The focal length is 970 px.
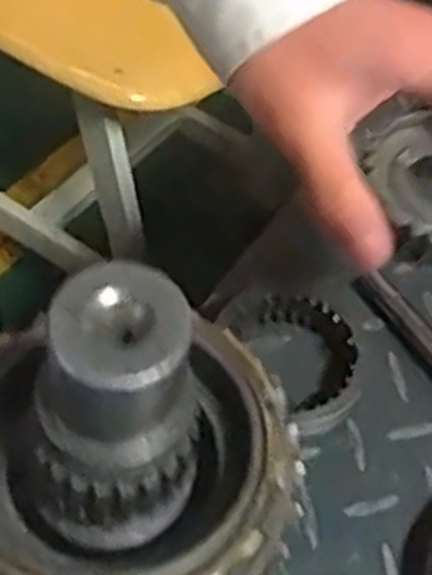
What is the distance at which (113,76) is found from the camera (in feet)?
2.941

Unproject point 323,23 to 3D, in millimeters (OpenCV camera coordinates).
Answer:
(38, -94, 335)

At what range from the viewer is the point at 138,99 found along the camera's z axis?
0.895m

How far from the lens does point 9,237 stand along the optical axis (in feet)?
3.883

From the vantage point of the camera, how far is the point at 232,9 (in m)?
0.335

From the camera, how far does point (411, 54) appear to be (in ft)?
1.075

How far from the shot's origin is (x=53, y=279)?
119.2cm

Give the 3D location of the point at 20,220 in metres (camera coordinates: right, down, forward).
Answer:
(-0.230, -0.081, 1.167)

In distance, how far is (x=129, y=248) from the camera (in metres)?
1.041

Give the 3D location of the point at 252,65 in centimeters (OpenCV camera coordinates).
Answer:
(1.2, -7.8, 33.6)

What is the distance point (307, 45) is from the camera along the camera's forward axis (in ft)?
1.089

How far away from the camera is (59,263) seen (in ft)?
3.839
